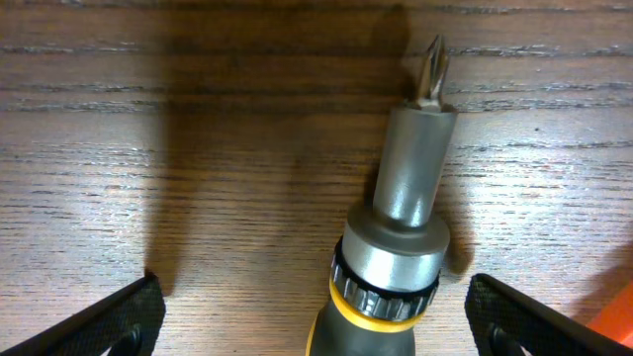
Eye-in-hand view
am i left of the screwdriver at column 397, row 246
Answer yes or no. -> yes
